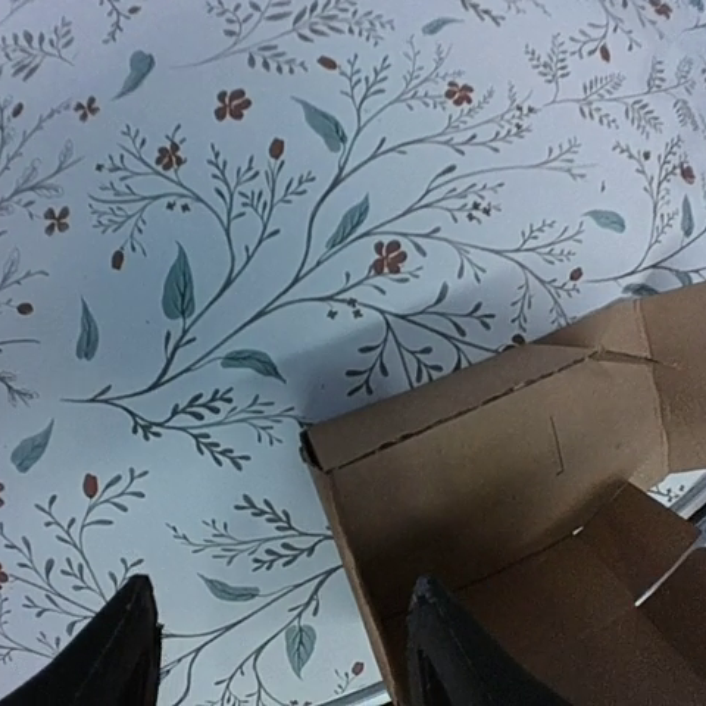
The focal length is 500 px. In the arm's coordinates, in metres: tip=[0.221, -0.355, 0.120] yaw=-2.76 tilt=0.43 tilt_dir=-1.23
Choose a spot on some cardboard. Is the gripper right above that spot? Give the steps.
Cardboard: at (465, 478)
Going straight down, the gripper lands at: (280, 470)
Error right in the picture ≈ 0.075 m
Error up in the picture ≈ -0.001 m
Picture right, in the arm's axes = (cos(yaw), sin(yaw)) = (cos(-2.76), sin(-2.76)) = (-0.928, -0.372)
Picture up, in the arm's axes = (-sin(yaw), cos(yaw)) = (0.372, -0.928)
Move = error right × picture right + error up × picture up = 0.075 × (-0.928, -0.372) + (-0.001) × (0.372, -0.928) = (-0.070, -0.027) m
New position = tip + move = (0.221, -0.355) + (-0.070, -0.027) = (0.151, -0.382) m
Length of the move = √((-0.070)² + (-0.027)²) = 0.075 m
Lined up (within 0.02 m)? 0.075 ≥ 0.02, so no
